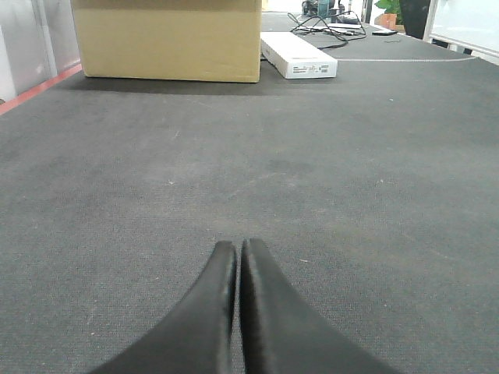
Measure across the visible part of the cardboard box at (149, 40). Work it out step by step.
True span ≈ 44.5 cm
Edge pixels: (78, 40), (259, 40)
Apparent span = 259 − 78 = 181 px
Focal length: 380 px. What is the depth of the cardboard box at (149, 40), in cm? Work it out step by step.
Depth = focal length × true span ÷ apparent span = 380 × 44.5 ÷ 181 = 93.4 cm
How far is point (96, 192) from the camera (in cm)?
47.9
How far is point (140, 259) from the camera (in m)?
0.368
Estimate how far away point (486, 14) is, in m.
1.308
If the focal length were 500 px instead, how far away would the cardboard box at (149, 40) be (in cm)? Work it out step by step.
Depth = focal length × true span ÷ apparent span = 500 × 44.5 ÷ 181 = 122.9 cm
